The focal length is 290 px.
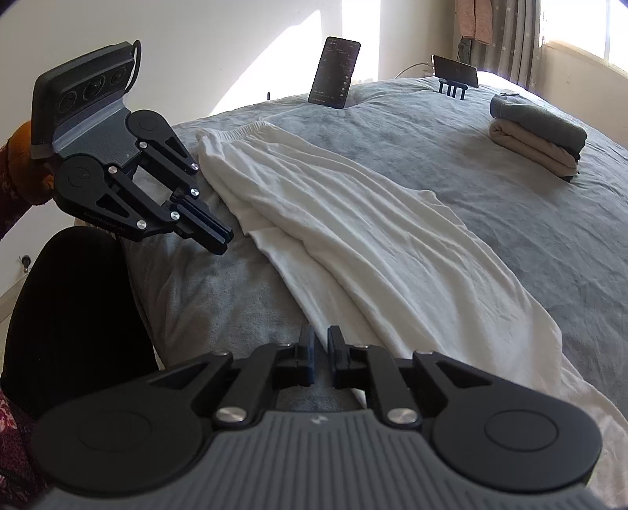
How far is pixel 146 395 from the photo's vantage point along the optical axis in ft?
0.190

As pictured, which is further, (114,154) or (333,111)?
(333,111)

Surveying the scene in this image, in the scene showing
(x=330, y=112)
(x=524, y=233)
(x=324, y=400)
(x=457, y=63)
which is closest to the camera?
(x=324, y=400)

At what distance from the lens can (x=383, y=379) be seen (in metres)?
0.075

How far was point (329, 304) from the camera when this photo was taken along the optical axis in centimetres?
19.4

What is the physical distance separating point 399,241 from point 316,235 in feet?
0.235

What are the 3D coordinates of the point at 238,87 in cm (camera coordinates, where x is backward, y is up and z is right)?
(-105.8, 74.0, -33.2)

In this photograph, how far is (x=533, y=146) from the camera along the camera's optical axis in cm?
38.7

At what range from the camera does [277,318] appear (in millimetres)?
193

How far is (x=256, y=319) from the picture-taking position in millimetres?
192

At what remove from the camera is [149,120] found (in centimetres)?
21.2

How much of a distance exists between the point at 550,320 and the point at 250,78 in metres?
1.315

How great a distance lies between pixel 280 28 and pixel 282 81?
0.271m

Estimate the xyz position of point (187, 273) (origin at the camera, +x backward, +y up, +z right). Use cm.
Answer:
(-22.4, -1.0, -10.6)

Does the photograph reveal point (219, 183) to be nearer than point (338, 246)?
No

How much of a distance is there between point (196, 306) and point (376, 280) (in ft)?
0.438

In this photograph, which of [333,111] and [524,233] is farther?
[333,111]

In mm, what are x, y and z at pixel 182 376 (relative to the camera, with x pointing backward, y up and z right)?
(-77, -35, -40)

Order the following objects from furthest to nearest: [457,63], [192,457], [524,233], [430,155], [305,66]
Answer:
1. [305,66]
2. [457,63]
3. [430,155]
4. [524,233]
5. [192,457]

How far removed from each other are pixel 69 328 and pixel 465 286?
322 mm

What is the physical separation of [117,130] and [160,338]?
0.592 feet

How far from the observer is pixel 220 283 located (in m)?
0.216

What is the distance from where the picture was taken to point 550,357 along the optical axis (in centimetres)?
14.8
